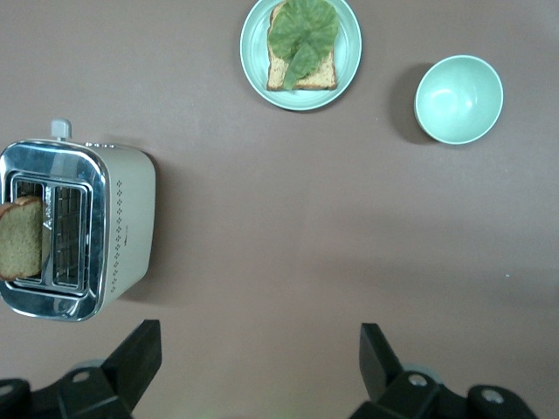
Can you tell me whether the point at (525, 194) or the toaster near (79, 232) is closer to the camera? toaster near (79, 232)
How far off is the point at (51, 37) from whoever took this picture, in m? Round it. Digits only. 0.58
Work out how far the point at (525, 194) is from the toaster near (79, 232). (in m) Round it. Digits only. 0.72
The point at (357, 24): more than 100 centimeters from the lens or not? No
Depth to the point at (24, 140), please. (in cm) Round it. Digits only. 43
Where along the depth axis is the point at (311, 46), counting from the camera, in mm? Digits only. 539
